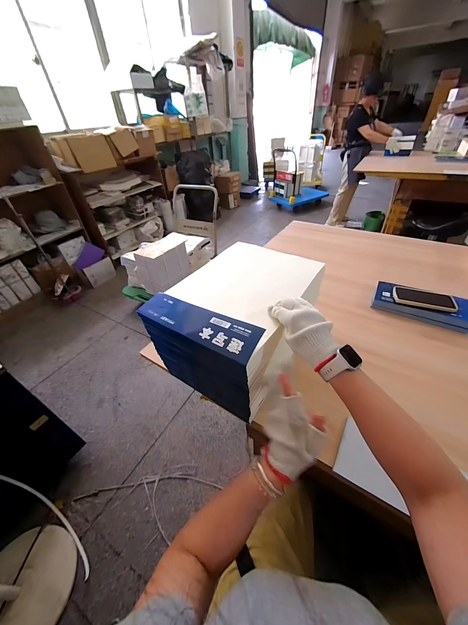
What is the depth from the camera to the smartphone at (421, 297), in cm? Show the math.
Opposite edges: (392, 294), (457, 307)
Real size parallel to the image plane: about 21.9 cm
Size in the image = sqrt((457 - 392)^2 + (307 - 294)^2) = 66 px
Focal length: about 240 px
Depth = focal length * real size / size in the image = 240 * 21.9 / 66 = 79.6 cm
